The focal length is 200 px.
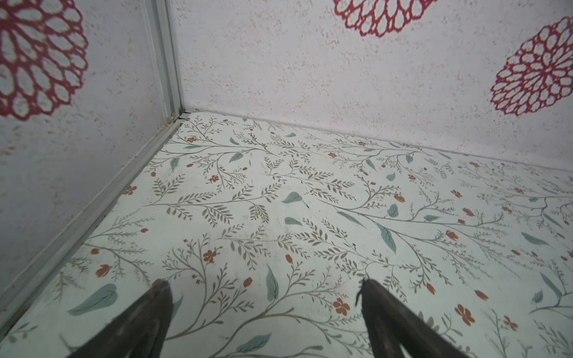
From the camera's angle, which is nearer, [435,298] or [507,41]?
[435,298]

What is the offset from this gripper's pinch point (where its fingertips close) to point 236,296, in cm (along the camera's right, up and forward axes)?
(-3.1, -5.4, 9.5)

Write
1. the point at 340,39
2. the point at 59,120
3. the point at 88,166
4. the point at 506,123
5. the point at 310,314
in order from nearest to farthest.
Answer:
the point at 310,314 < the point at 59,120 < the point at 88,166 < the point at 340,39 < the point at 506,123

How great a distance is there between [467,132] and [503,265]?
1.146 ft

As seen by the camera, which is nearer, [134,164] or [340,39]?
[134,164]

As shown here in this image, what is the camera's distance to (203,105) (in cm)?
48.4

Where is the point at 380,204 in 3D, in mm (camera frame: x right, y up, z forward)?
(167, -38, 303)

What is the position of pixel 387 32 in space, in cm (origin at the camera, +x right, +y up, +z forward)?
(22.1, 25.3, 37.6)

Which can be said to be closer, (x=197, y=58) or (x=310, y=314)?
(x=310, y=314)

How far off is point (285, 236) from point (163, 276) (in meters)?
0.131

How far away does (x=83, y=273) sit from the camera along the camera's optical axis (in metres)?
0.187

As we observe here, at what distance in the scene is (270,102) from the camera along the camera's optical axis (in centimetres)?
46.8

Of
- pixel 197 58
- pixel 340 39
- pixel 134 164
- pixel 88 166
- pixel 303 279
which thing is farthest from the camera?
pixel 197 58

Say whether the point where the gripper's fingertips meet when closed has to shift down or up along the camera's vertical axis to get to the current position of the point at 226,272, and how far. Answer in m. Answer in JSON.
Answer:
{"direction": "down", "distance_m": 0.040}

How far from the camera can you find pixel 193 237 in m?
0.227

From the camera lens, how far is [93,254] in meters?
0.201

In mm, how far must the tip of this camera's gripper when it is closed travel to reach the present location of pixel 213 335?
111

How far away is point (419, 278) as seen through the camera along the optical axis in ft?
0.734

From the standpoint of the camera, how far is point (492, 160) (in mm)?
446

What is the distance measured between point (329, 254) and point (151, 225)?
0.679 ft

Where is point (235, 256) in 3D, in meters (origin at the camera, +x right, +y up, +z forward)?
(-0.037, -0.080, 0.217)

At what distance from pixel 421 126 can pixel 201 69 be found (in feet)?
1.701

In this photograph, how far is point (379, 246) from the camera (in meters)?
0.248

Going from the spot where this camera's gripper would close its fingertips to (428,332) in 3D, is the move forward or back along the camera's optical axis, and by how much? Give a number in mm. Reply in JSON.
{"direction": "back", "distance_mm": 30}

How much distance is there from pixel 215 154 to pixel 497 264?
411 millimetres

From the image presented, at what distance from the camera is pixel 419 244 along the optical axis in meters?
0.258

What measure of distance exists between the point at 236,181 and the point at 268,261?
126 millimetres
